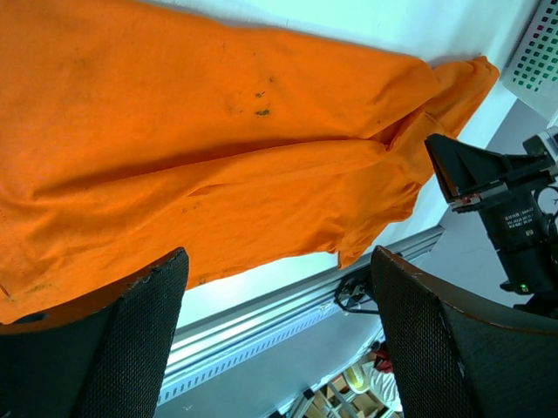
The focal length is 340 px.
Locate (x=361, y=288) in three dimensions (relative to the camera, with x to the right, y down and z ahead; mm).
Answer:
(156, 152, 670)

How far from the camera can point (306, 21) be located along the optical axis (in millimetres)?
257

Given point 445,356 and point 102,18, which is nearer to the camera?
point 445,356

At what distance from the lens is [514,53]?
520 mm

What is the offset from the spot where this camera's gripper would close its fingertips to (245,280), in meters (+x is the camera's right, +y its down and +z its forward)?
(-0.043, 0.068, 0.273)

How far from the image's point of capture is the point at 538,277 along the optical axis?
14.42 inches

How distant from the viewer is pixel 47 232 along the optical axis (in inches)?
8.63

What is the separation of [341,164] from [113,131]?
9.09 inches

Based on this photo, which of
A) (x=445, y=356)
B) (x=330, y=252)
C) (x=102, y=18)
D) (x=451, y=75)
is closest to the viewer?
(x=445, y=356)

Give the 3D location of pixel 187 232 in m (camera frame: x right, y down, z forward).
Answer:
(-0.085, 0.019, 0.308)

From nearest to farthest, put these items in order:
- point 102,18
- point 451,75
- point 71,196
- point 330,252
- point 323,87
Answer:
point 102,18, point 71,196, point 323,87, point 451,75, point 330,252

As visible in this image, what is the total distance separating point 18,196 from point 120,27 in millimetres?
115

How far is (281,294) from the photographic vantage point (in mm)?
505

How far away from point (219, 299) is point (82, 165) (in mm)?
245

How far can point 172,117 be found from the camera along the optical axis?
0.229 m

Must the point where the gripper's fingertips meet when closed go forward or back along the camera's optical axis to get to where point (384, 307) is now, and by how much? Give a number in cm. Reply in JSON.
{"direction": "back", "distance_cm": 2.2}

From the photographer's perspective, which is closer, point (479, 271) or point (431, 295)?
point (431, 295)

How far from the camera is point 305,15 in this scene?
25.4cm

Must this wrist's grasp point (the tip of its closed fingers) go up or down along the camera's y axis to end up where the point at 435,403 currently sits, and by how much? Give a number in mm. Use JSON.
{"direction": "down", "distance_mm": 32}

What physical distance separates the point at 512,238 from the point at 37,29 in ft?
1.462

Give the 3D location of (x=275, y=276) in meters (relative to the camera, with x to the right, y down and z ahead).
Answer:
(-0.008, 0.088, 0.464)

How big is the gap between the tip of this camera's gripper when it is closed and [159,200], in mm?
126

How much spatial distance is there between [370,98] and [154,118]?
0.225 metres

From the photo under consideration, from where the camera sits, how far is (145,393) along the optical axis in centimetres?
10.1

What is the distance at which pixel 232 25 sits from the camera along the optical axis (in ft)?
0.734

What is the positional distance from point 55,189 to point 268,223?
0.212m

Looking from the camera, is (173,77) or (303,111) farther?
(303,111)
